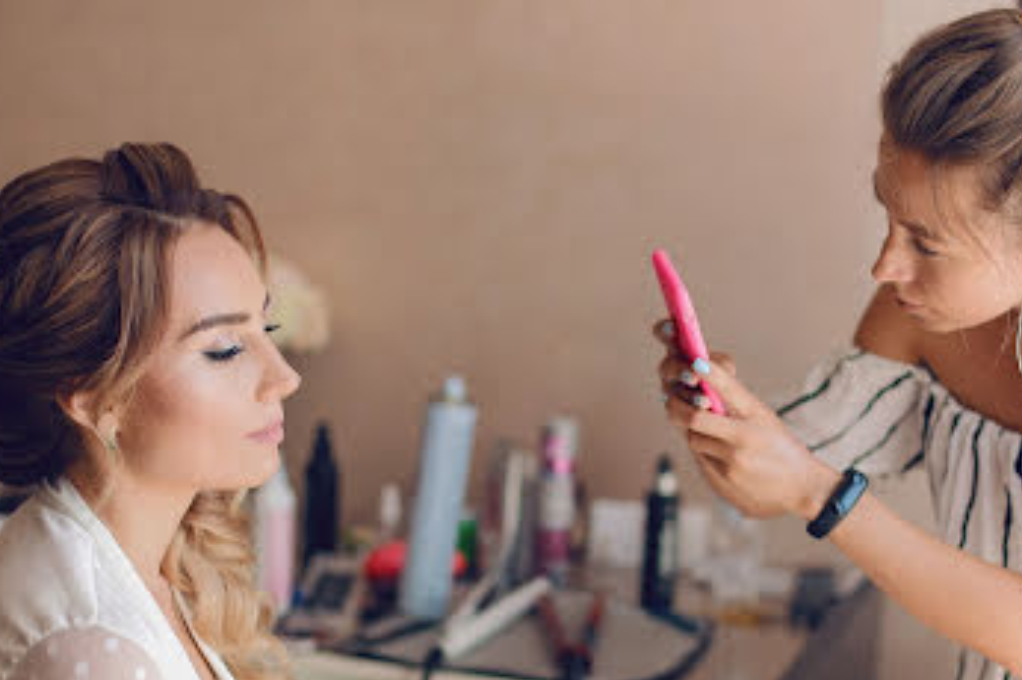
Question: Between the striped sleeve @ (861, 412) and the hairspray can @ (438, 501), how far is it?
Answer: Approx. 48cm

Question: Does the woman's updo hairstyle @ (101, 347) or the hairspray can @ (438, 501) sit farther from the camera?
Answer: The hairspray can

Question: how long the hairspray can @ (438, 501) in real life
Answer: Approx. 24cm

